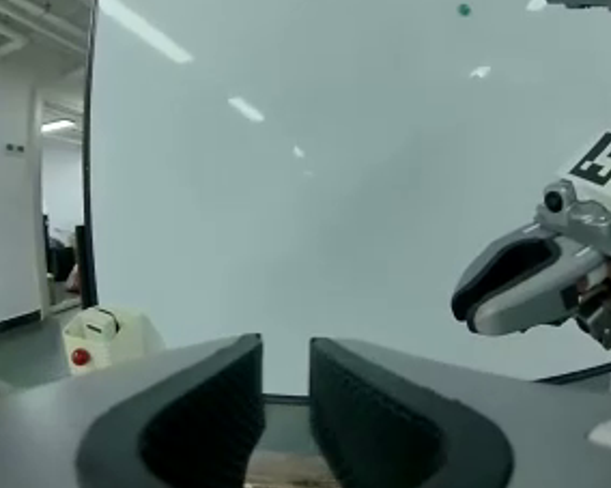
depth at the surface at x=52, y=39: 183.5 cm
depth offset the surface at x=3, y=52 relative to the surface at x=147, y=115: 114.4 cm
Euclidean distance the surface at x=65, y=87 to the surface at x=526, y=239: 382.3 cm
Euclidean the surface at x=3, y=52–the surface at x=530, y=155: 330.9 cm
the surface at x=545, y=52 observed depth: 41.0 cm
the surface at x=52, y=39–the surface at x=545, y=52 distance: 310.8 cm
